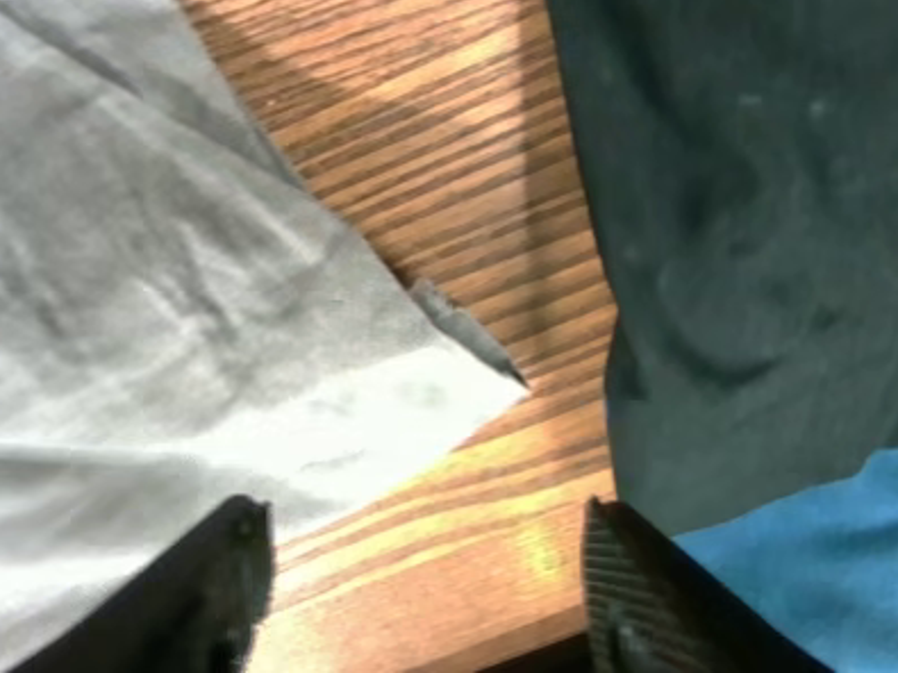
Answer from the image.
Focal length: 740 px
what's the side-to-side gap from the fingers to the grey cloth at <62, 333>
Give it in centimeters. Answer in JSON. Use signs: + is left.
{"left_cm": 8}
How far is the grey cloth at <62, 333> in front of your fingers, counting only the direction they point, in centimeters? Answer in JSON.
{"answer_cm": 6}
